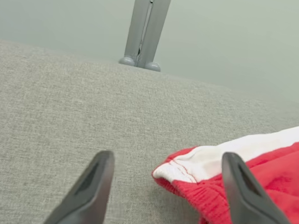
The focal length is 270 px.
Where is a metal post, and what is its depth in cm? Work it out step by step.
Pixel: (152, 11)
Edge pixels: (134, 6), (167, 13)
Size in pixels = √((167 - 134)² + (13 - 6)²) = 34 px
True size ≈ 7.5 cm
Distance = focal length · true size / size in pixels = 270 · 7.5 / 34 = 59.6 cm
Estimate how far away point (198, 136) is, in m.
0.248
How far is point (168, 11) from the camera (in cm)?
60.8
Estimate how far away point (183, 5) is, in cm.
60.3
